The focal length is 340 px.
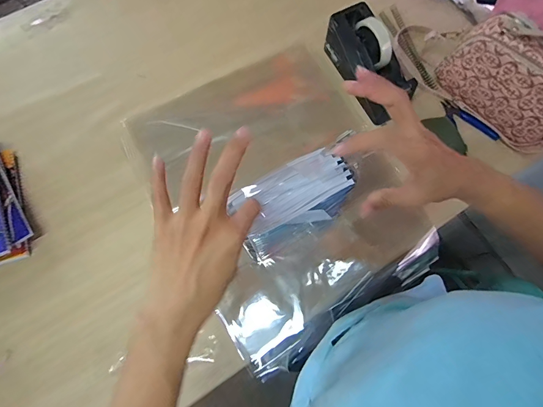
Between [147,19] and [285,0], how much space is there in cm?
30.3

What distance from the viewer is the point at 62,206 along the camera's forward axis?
0.638 meters

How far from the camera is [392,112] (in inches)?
11.76

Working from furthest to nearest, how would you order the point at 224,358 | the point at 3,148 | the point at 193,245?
the point at 3,148 > the point at 224,358 > the point at 193,245

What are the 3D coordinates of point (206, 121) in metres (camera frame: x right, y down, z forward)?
(-0.127, -0.163, 0.693)

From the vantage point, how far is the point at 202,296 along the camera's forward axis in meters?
0.282

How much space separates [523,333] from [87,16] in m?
0.902

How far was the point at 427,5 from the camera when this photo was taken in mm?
772

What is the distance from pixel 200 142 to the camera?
288mm

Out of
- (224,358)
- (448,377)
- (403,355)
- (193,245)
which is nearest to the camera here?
(448,377)

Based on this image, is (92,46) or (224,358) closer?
(224,358)

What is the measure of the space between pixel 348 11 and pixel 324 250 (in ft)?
1.454

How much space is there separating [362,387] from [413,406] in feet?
0.112

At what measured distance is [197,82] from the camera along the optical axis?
727 mm

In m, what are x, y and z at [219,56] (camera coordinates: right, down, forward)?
(-0.110, -0.314, 0.742)

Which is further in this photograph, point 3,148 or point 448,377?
point 3,148

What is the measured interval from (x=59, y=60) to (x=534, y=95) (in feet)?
2.945

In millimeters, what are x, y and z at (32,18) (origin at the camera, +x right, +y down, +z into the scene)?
(-507, -393, 758)

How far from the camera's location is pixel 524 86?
0.550 m

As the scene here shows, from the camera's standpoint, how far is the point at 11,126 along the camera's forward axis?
68.7 centimetres

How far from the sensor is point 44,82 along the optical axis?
72.1 cm

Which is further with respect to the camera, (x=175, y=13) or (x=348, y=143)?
(x=175, y=13)

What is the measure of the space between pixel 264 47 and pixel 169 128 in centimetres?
27.4
